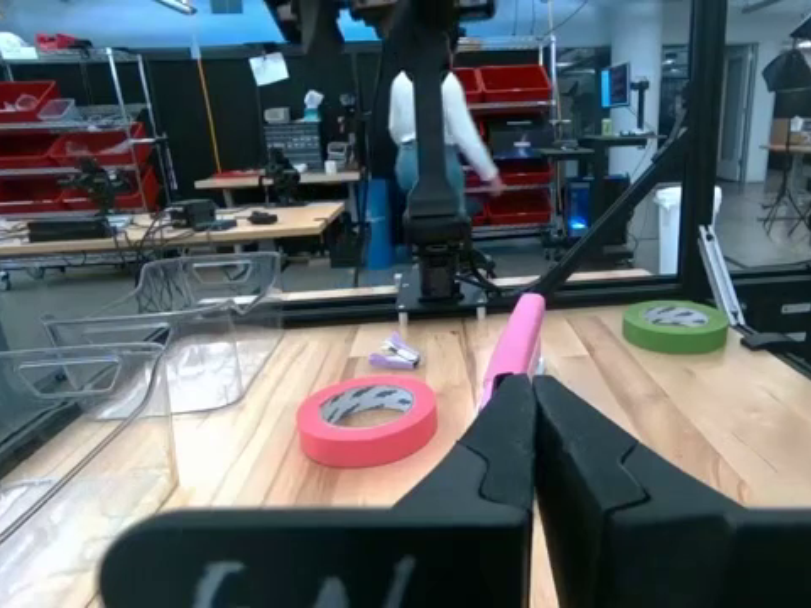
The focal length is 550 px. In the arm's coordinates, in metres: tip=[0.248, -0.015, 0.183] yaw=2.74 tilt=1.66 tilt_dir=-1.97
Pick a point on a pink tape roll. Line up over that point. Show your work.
Pink tape roll: pixel (338, 446)
Spot straight below the gripper: below the picture
Gap right in the picture ≈ -0.132 m
Gap up in the picture ≈ 0.286 m
Picture right, in the arm's axes = (cos(yaw), sin(yaw)) = (cos(2.74), sin(2.74)) = (-0.920, 0.391)
Picture up, in the arm's axes = (-sin(yaw), cos(yaw)) = (-0.391, -0.920)
Move = gap right × picture right + gap up × picture up = -0.132 × (-0.920, 0.391) + 0.286 × (-0.391, -0.920) = (0.010, -0.315) m
Goal = tip + move = (0.248, -0.015) + (0.010, -0.315) = (0.258, -0.330) m
Distance to move = √(0.010² + (-0.315)²) = 0.315 m
Lined up before moving (within 0.02 m)? 0.315 ≥ 0.02, so no
